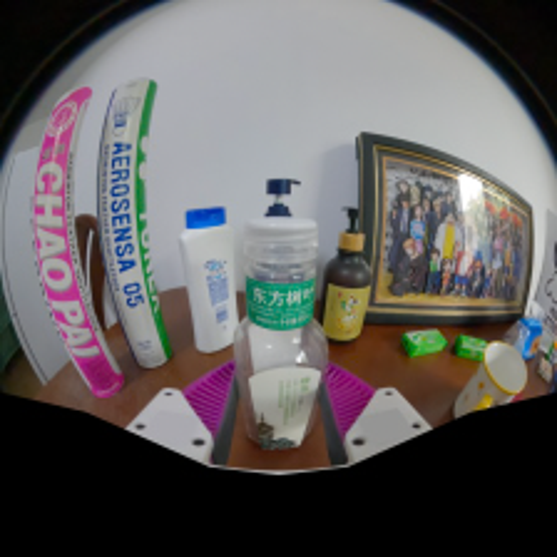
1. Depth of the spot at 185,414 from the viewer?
It's about 75 mm away.
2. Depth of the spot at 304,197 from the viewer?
That's 400 mm.
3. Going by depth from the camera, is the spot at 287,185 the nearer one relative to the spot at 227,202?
Yes
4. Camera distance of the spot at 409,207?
322 mm.
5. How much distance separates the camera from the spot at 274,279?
Its depth is about 97 mm.
